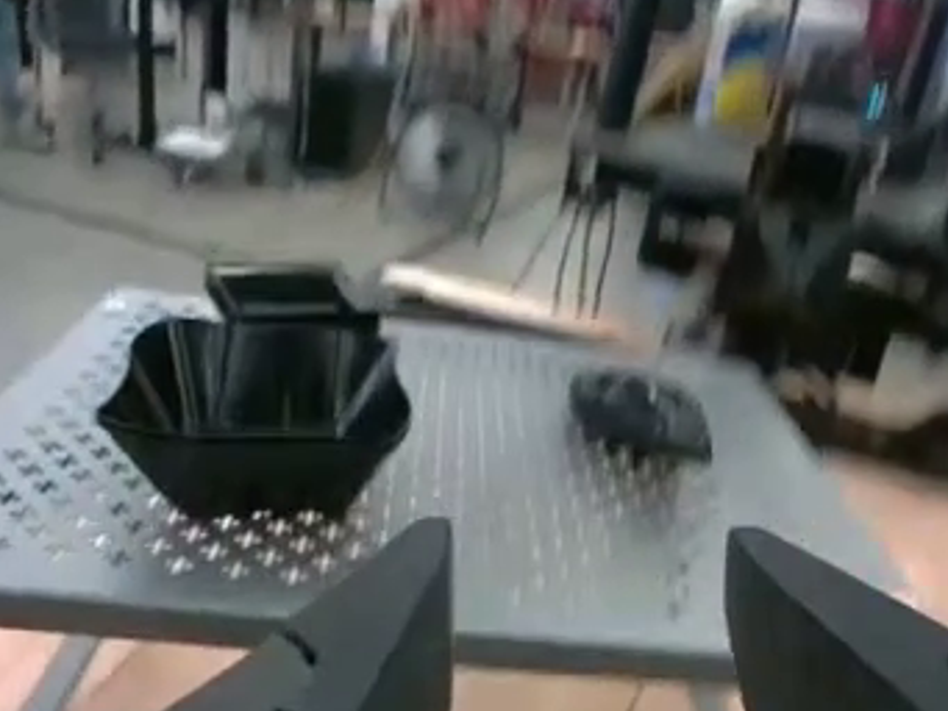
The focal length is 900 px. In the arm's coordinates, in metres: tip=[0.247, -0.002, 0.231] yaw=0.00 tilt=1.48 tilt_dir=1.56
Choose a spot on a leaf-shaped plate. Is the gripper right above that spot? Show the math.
Leaf-shaped plate: at (649, 417)
Going straight down, the gripper lands: below the image
Error right in the image ≈ 0.059 m
Error up in the image ≈ 0.259 m
Image right, in the arm's axes = (cos(yaw), sin(yaw)) = (cos(0.00), sin(0.00)) = (1.000, 0.000)
Image up, in the arm's axes = (-sin(yaw), cos(yaw)) = (0.000, 1.000)
Move = error right × image right + error up × image up = 0.059 × (1.000, 0.000) + 0.259 × (0.000, 1.000) = (0.059, 0.259) m
Goal = tip + move = (0.247, -0.002) + (0.059, 0.259) = (0.306, 0.257) m
Distance to move = √(0.059² + 0.259²) = 0.266 m
Lined up (within 0.02 m)? 0.266 ≥ 0.02, so no
